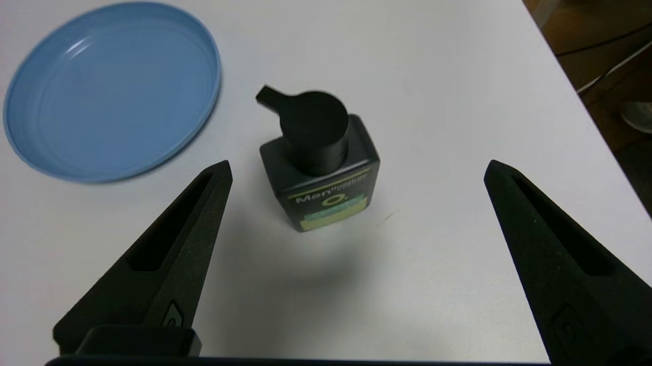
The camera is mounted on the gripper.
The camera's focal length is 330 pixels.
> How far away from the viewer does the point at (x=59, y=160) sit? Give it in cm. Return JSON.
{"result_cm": 30.0}
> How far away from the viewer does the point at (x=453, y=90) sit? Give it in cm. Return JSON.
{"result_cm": 31.5}
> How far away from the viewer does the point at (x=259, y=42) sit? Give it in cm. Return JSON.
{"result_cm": 34.8}
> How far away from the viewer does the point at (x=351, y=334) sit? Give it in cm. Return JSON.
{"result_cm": 24.3}
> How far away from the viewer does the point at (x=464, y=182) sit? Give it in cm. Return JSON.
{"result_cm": 28.1}
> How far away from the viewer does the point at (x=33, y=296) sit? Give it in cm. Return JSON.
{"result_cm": 26.5}
